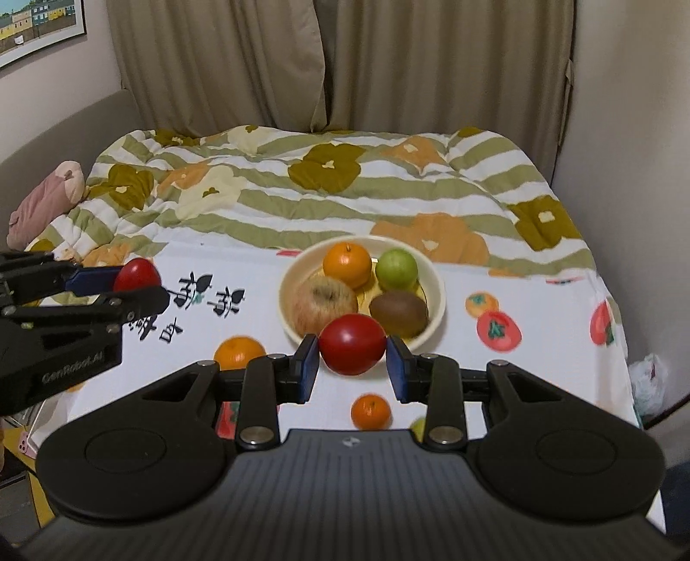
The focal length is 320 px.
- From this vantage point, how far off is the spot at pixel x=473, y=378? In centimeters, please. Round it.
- Around 9 centimeters.
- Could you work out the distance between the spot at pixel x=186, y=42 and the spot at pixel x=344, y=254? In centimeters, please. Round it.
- Looks like 149 centimeters.
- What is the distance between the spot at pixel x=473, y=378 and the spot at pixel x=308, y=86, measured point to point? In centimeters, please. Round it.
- Somewhere around 126 centimeters.
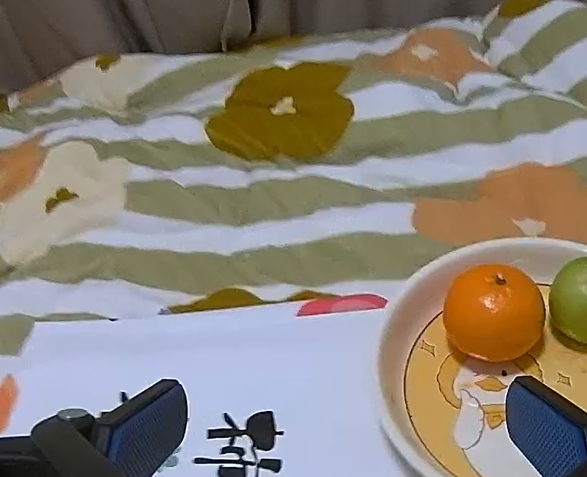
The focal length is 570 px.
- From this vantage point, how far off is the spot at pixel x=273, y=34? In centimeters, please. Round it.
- Around 124 centimeters.
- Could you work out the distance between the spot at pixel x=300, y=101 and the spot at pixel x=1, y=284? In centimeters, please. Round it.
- Looks like 57 centimeters.
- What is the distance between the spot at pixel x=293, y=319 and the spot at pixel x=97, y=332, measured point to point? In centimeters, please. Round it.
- Somewhere around 16 centimeters.
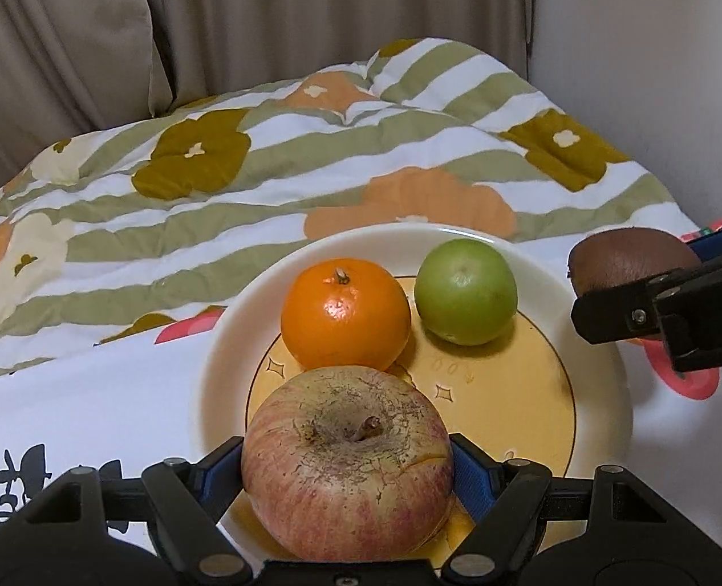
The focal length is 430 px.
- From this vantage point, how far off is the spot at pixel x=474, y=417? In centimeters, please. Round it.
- Around 19 centimeters.
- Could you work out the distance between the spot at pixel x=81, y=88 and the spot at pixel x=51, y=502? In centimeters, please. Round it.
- Looks like 121 centimeters.
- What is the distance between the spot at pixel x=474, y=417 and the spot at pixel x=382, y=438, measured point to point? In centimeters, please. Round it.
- Somewhere around 9 centimeters.
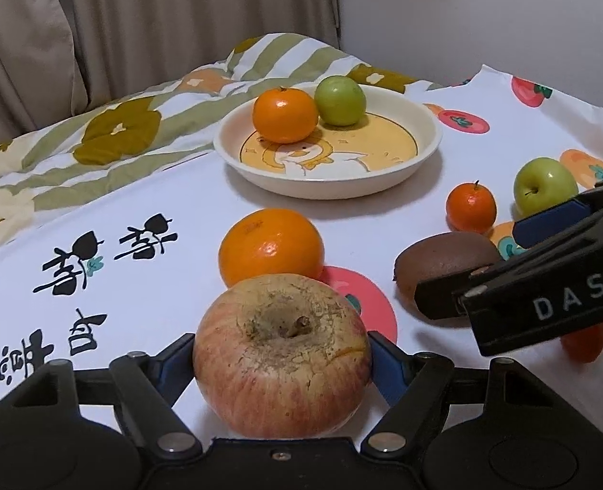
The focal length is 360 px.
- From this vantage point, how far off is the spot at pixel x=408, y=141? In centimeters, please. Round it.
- Around 32 centimeters.
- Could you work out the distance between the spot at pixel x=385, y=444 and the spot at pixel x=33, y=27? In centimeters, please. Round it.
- Looks like 125 centimeters.
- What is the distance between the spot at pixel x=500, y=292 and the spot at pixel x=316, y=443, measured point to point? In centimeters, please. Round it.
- Somewhere around 6 centimeters.
